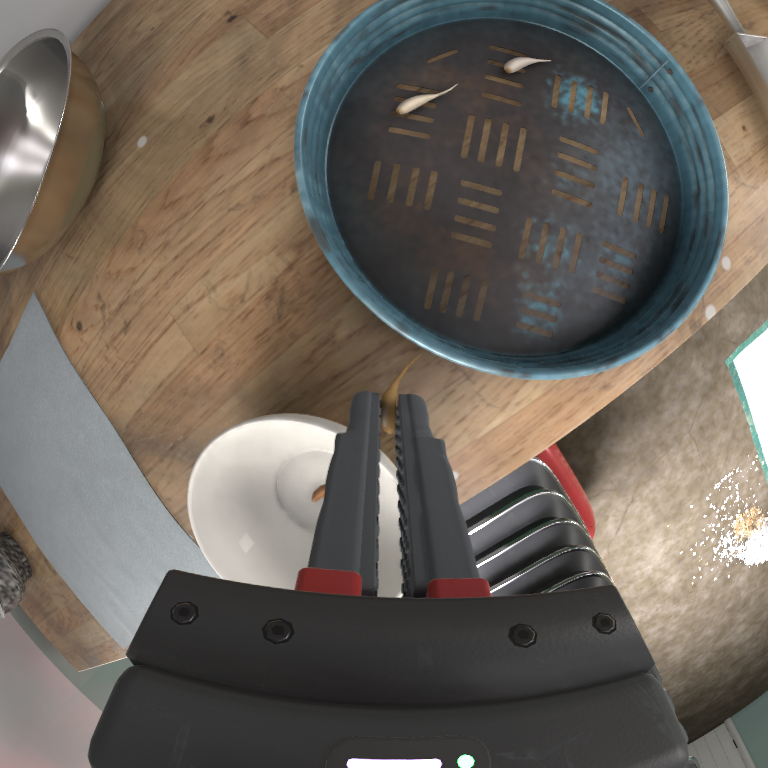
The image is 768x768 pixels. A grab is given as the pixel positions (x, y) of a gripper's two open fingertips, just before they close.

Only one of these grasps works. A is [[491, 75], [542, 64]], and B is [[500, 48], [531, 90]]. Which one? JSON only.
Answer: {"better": "B", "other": "slips"}

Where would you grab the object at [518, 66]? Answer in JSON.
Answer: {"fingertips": [[512, 49], [537, 80]]}

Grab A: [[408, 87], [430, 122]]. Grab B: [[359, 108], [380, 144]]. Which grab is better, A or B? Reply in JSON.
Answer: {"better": "A", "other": "misses"}

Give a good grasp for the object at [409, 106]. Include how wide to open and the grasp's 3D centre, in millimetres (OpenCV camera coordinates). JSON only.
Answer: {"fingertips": [[410, 91], [424, 122]], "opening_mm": 27, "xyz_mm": [22, -182, 217]}

